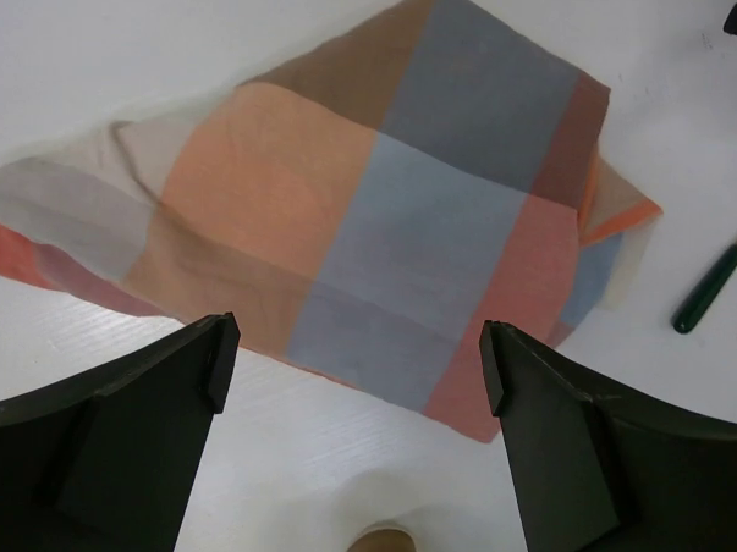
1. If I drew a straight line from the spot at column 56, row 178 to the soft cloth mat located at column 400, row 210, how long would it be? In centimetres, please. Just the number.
21.2
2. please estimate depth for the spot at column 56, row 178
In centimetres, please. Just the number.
28.8
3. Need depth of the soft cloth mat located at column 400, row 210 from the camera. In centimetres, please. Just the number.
32.1
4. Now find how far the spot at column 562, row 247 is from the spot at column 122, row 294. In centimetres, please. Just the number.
29.5
